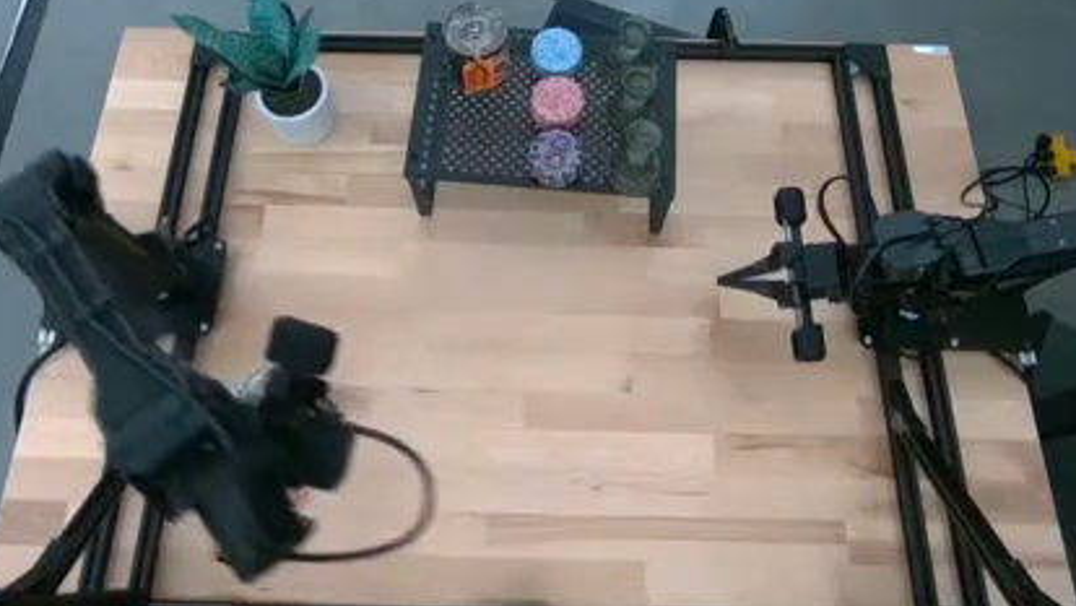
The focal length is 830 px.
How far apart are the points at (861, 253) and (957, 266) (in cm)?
9.3
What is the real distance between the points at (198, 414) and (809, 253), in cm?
58.7
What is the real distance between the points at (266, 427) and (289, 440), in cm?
2.3
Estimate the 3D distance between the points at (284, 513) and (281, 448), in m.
0.08
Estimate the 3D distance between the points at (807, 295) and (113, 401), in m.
0.68
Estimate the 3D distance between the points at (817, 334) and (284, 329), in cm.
53.4
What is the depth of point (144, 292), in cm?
89.1
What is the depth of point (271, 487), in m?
0.60
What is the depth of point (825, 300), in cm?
82.8
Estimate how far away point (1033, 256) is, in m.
0.85
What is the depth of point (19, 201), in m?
0.66
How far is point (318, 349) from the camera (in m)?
0.70
